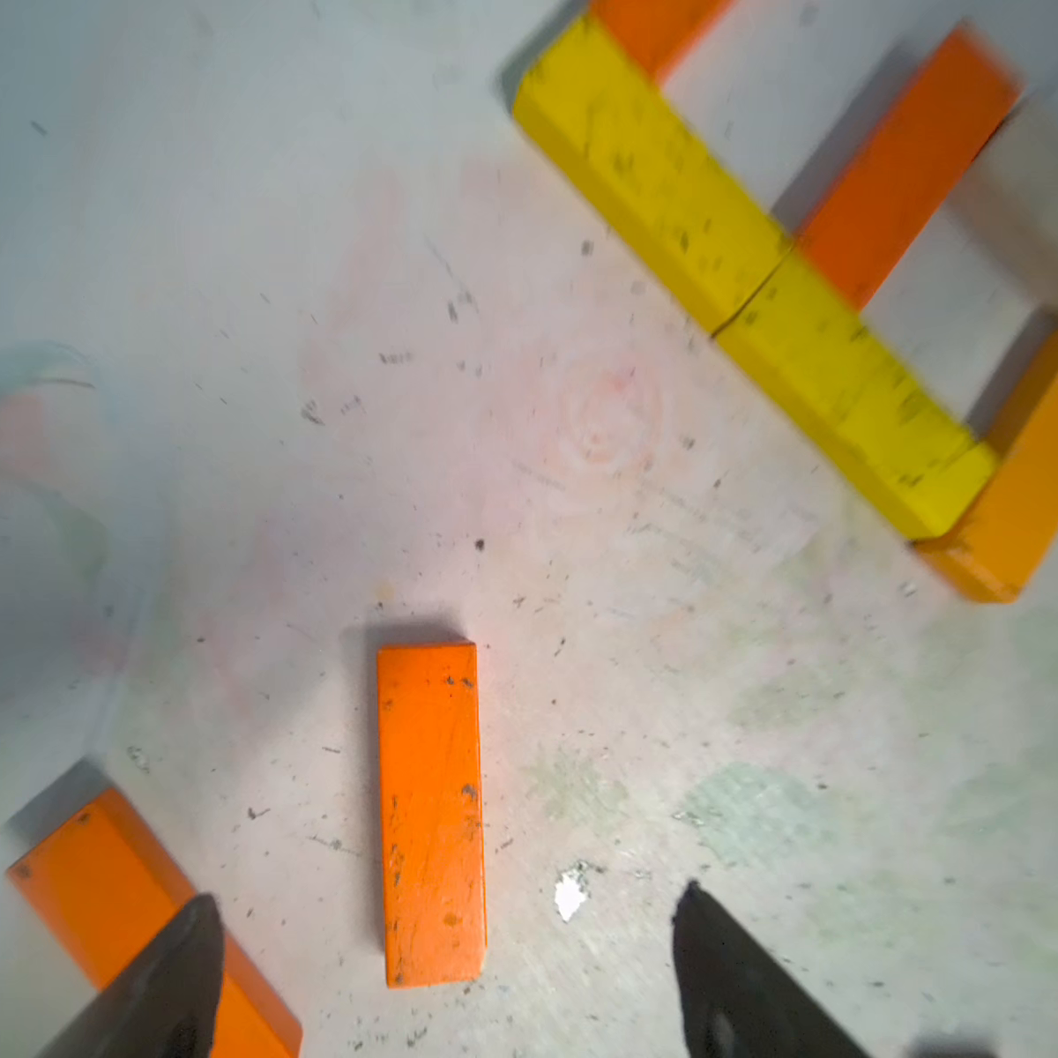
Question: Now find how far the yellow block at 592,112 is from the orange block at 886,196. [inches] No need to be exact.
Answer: 4 inches

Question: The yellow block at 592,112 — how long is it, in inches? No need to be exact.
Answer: 3 inches

